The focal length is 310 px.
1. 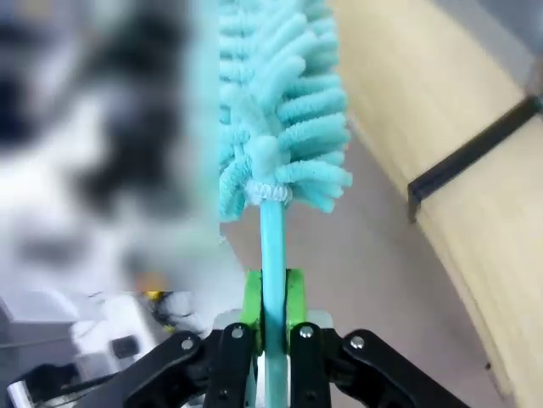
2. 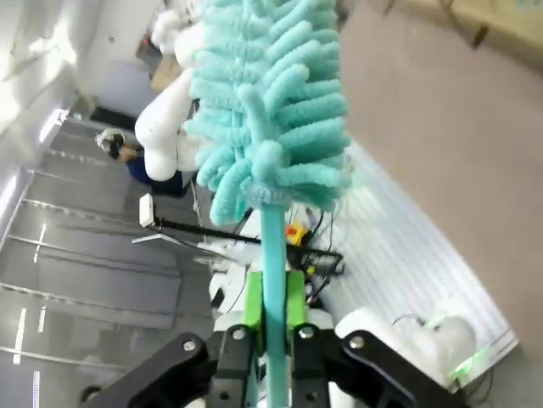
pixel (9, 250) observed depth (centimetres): 258.4
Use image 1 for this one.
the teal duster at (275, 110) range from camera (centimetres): 10.9
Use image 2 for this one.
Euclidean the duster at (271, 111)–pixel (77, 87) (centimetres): 639.5
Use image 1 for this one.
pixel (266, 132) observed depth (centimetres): 10.6
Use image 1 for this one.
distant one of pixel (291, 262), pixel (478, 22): pixel (291, 262)
